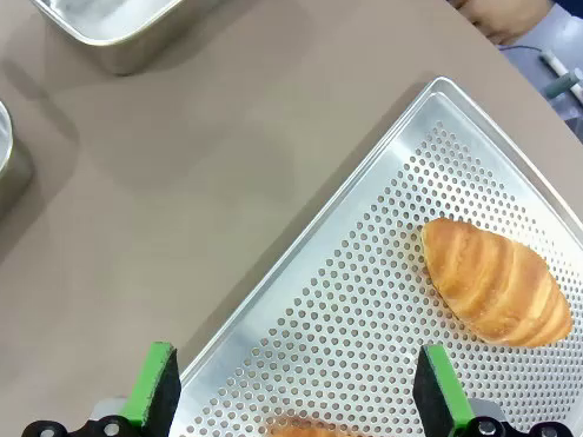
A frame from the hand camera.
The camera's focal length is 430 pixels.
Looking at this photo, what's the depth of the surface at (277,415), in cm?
about 24.9 centimetres
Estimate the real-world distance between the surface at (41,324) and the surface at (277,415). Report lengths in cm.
about 16.0 centimetres
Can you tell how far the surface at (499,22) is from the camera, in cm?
about 41.0 centimetres
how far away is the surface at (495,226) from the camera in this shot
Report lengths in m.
about 0.301 metres
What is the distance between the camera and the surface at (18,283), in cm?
about 23.3 centimetres
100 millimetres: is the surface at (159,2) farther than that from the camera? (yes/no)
yes
